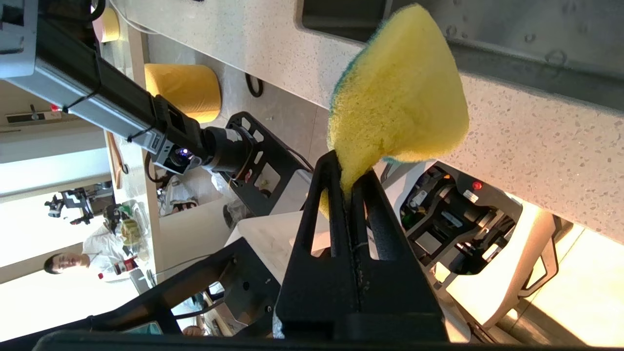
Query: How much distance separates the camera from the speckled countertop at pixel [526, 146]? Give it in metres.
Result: 0.301
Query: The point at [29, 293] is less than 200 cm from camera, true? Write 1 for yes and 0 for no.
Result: 0
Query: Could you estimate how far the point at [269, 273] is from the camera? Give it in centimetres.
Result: 29.6
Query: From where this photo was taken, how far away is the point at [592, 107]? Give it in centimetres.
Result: 26.1
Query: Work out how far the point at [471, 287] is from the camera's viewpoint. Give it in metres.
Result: 1.028
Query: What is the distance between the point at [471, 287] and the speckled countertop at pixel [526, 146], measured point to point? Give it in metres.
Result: 0.886
